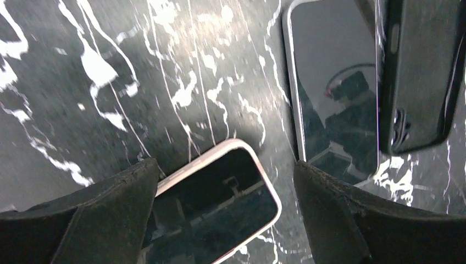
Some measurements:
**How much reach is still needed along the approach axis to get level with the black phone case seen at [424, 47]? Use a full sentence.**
The approach depth from the fingertips to the black phone case is about 9.2 centimetres.

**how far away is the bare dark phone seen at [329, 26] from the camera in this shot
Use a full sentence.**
The bare dark phone seen at [329, 26] appears at a camera distance of 15.5 centimetres.

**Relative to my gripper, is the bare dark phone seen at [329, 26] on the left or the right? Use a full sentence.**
Relative to the gripper, the bare dark phone seen at [329, 26] is on the right.

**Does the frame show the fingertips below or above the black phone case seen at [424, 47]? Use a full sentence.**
The fingertips appear below the black phone case seen at [424, 47] in the frame.

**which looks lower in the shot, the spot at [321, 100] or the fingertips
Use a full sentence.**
The fingertips are lower in the shot.

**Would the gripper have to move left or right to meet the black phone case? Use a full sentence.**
Relative to my fingers, the black phone case is on my right.

